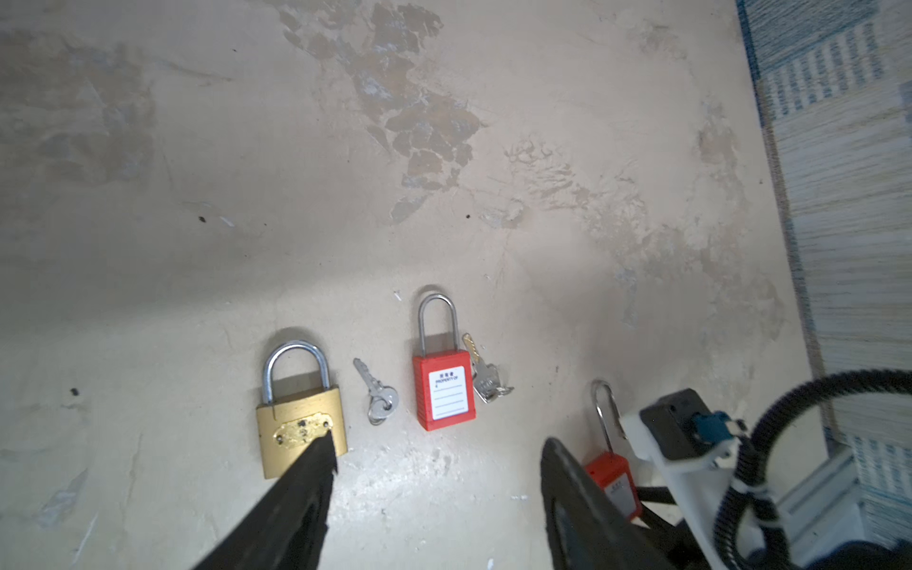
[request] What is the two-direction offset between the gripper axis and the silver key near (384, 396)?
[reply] Move the gripper 36 millimetres to the left and 86 millimetres down.
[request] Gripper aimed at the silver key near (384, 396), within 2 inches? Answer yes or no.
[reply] No
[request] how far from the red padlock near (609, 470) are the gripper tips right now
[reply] About 255 millimetres from the red padlock near (609, 470).
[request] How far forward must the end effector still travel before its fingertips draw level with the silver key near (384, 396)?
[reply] Approximately 106 millimetres.
